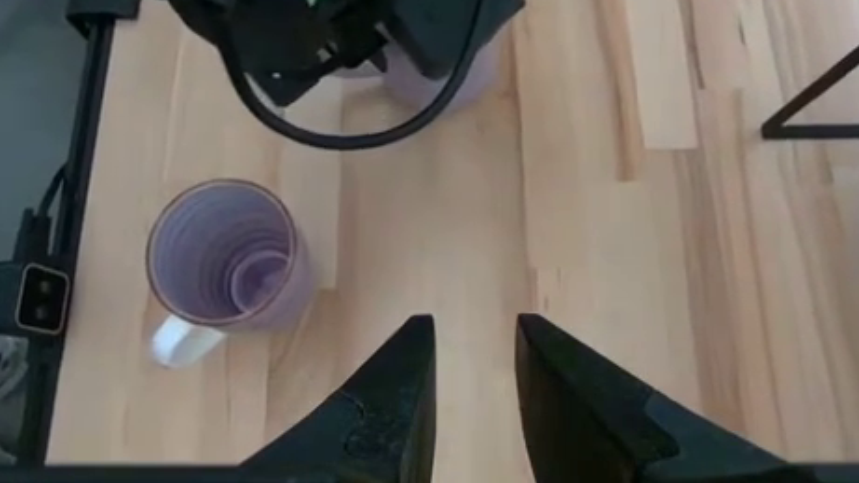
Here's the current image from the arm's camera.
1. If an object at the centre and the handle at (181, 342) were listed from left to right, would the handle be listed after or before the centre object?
Before.
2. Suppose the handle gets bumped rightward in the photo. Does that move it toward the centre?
Yes.
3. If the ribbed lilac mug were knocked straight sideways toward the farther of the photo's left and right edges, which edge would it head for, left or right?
Right.
